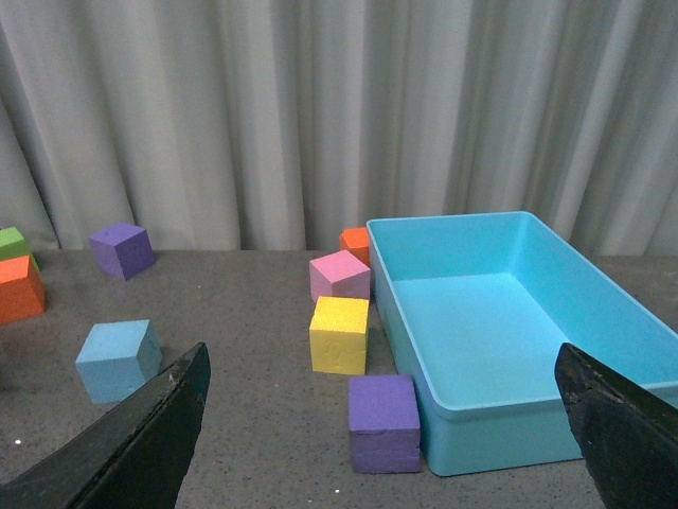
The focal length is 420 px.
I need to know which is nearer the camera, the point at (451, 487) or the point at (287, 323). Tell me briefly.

The point at (451, 487), by the look of it.

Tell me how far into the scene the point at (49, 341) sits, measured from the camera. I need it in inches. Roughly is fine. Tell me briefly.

About 21in.

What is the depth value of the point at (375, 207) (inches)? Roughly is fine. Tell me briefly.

About 29in.

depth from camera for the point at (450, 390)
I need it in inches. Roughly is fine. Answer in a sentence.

That's 18in.

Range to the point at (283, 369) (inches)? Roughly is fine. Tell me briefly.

19in from the camera.

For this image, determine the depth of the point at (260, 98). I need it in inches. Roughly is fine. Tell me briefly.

Looks like 24in.

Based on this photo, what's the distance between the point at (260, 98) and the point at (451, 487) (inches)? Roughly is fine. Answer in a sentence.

I'd say 21in.

